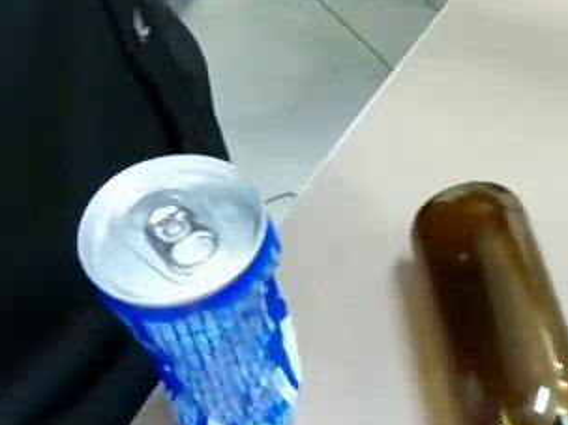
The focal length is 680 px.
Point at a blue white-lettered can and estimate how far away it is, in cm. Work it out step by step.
Location: (180, 248)
Edges: (141, 343), (278, 261)
Apparent span = sqrt((278 - 141)^2 + (343 - 261)^2) = 160 px
Actual span: about 4.4 cm
Distance from the camera = focal length * actual span / apparent span = 680 * 4.4 / 160 = 18.7 cm
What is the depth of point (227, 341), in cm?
18.8
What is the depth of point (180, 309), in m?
0.17
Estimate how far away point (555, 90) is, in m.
0.40
